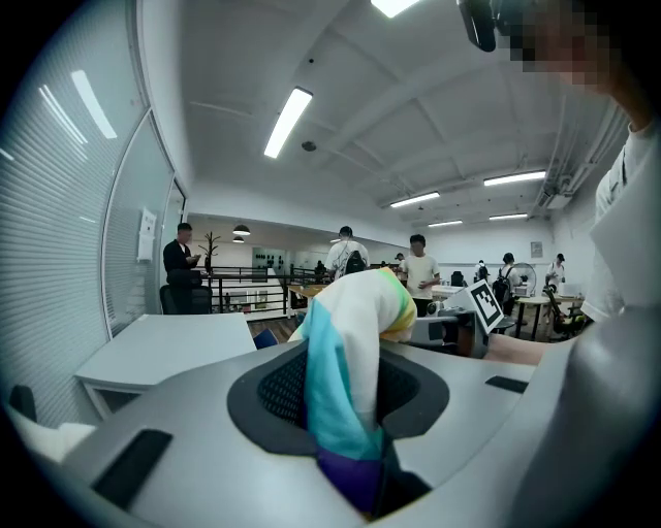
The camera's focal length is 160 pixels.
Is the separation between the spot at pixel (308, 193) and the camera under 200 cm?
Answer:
no
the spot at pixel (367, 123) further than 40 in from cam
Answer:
yes
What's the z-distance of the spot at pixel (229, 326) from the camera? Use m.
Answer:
roughly 1.030 m
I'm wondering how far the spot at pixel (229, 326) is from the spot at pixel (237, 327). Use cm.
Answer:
roughly 6.5 cm
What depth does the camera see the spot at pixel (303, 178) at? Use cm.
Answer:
roughly 343.7 cm
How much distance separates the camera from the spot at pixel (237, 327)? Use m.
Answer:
roughly 1.034 m
